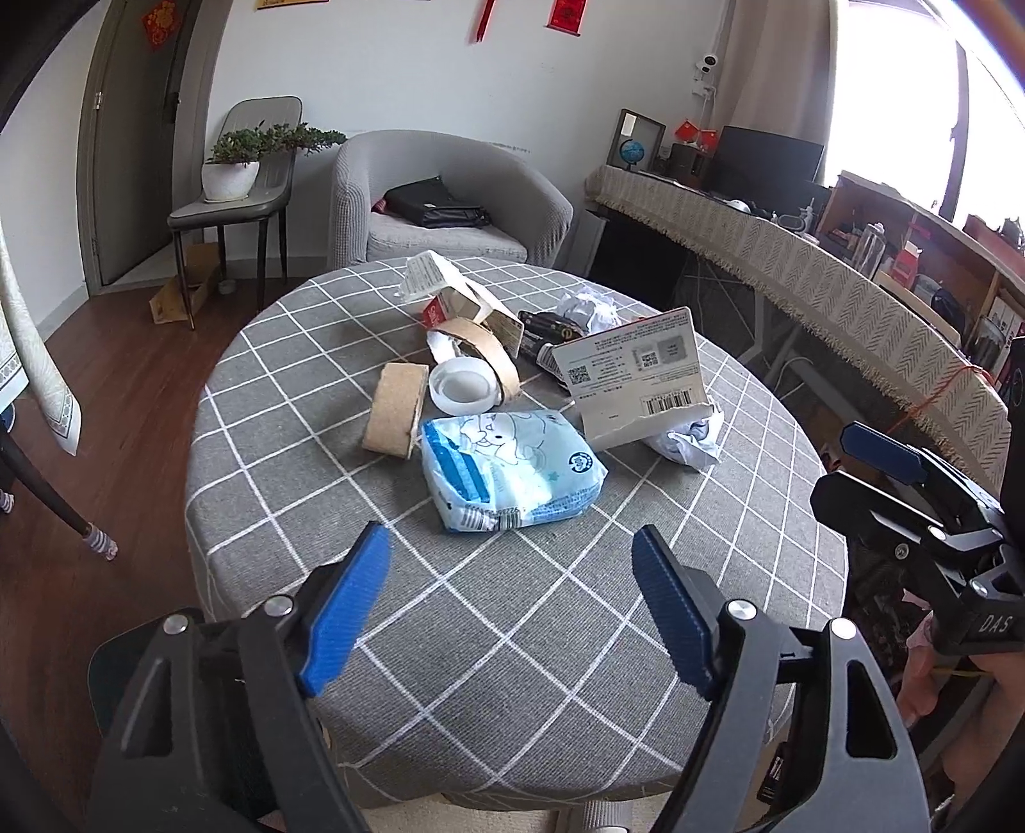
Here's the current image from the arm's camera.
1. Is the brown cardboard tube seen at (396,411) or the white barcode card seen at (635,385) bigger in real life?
the white barcode card
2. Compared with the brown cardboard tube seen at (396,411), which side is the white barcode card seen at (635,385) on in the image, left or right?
right
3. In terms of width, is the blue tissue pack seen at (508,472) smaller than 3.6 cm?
no
